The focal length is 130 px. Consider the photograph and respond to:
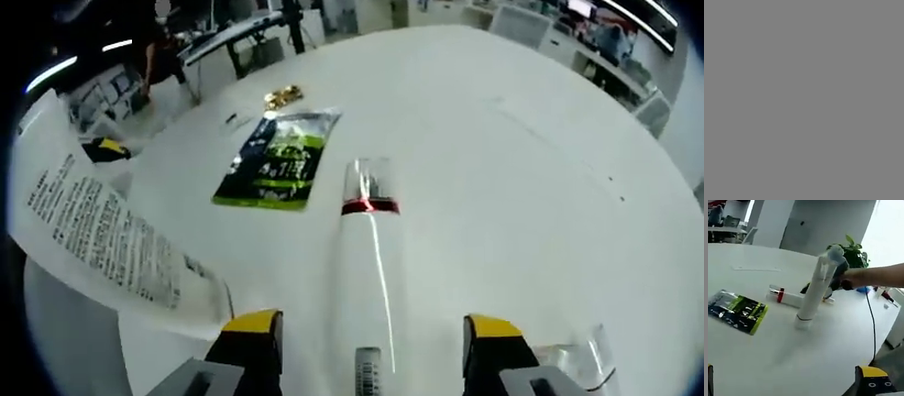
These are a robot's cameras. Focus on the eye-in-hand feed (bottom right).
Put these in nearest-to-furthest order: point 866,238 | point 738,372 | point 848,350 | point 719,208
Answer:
1. point 738,372
2. point 848,350
3. point 866,238
4. point 719,208

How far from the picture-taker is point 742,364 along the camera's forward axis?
18.9 cm

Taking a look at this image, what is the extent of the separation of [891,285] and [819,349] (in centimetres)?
27.8

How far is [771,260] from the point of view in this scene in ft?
2.570

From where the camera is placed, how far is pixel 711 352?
17.6 centimetres

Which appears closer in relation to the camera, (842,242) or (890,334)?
(890,334)

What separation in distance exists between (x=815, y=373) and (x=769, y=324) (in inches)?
6.32

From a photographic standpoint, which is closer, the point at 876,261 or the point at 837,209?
the point at 876,261

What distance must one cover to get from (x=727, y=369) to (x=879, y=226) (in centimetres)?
289.9

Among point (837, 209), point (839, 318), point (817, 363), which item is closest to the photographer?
point (817, 363)

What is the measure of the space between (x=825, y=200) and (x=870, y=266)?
6.510 ft

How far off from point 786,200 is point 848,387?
3363 mm

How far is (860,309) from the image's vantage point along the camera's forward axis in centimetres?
63.4

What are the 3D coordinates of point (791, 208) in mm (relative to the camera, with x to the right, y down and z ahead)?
(-254, -2203, 2638)

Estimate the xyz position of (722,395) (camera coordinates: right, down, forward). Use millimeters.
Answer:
(-120, 146, 126)

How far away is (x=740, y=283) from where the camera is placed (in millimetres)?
416

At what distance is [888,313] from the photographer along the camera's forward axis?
83.1 cm

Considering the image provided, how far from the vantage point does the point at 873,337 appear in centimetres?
45.4

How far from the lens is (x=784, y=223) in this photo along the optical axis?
2.799 metres

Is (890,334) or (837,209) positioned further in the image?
(837,209)

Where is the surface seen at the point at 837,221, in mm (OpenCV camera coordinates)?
(769, -1733, 2570)

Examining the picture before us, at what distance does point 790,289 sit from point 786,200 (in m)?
2.996

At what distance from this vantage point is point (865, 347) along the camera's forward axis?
0.378 meters
